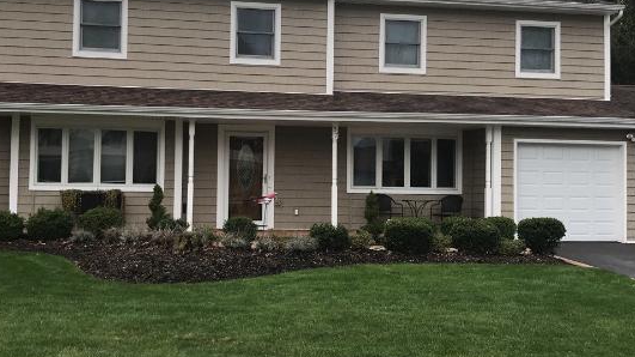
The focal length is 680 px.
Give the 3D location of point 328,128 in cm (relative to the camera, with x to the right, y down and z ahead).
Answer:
(23, -109, 1495)

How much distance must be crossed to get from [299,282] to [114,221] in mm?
4999

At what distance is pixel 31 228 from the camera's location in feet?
40.1

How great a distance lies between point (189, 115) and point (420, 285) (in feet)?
20.1

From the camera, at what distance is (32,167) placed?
13429 mm

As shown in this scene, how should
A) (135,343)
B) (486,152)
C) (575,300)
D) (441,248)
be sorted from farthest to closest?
1. (486,152)
2. (441,248)
3. (575,300)
4. (135,343)

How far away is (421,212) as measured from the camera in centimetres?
1522

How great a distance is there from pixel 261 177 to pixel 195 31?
3408 millimetres

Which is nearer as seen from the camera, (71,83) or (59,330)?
(59,330)

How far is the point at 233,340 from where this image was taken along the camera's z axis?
625 cm

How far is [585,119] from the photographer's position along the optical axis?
1418 centimetres

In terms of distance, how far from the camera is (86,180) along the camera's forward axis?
45.1ft

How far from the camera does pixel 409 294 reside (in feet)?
27.6

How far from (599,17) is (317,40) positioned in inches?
273

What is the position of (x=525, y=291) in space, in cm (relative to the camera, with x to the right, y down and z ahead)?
(263, 143, 870)

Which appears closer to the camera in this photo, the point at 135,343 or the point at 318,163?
the point at 135,343

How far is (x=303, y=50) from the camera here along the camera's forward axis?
14.8 metres

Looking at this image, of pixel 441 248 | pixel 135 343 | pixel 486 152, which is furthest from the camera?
pixel 486 152

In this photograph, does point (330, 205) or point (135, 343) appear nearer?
point (135, 343)

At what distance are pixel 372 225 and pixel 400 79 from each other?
3910 mm

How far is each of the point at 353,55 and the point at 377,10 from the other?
119 cm

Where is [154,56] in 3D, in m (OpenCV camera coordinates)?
(-3.44, -2.57, 14.27)

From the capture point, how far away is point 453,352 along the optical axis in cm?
600
